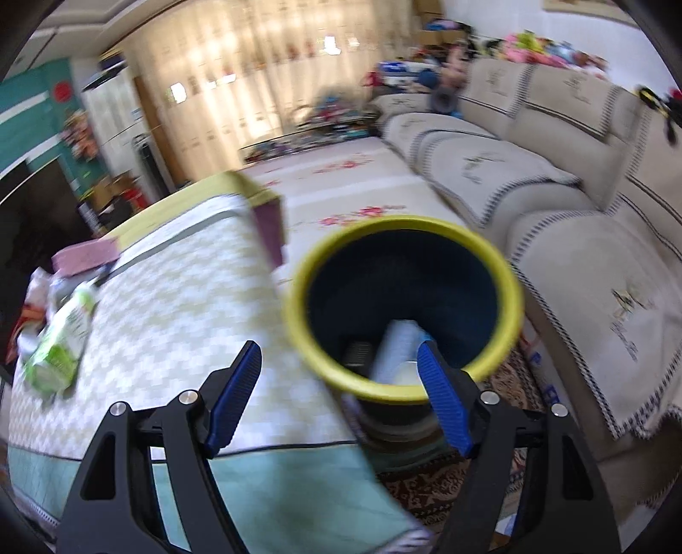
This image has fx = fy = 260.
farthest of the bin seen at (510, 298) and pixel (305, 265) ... pixel (305, 265)
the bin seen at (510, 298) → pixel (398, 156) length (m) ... 1.736
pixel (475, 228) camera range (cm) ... 88.9
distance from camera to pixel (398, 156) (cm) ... 167.6
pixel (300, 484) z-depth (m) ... 0.109
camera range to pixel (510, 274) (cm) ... 22.0
